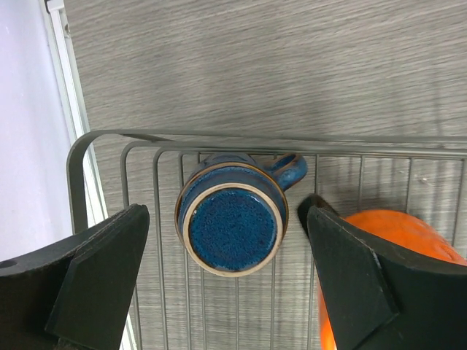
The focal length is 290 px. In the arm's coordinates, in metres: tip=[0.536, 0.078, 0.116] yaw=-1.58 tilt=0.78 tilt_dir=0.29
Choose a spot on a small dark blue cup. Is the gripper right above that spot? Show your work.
Small dark blue cup: at (231, 227)
Where the gripper would land: (227, 211)
Gap right in the picture ≈ 0.005 m
Gap up in the picture ≈ -0.006 m
Picture right, in the arm's axes = (cos(yaw), sin(yaw)) = (cos(-1.58), sin(-1.58)) = (-0.009, -1.000)
Picture up, in the arm's axes = (-sin(yaw), cos(yaw)) = (1.000, -0.009)
Move = gap right * picture right + gap up * picture up = 0.005 * (-0.009, -1.000) + (-0.006) * (1.000, -0.009) = (-0.006, -0.005) m
New position = tip + move = (0.536, 0.078) + (-0.006, -0.005) = (0.530, 0.073) m
Distance to move = sqrt((-0.006)^2 + (-0.005)^2) = 0.008 m
Lined up (within 0.02 m)? 0.008 < 0.02, so yes
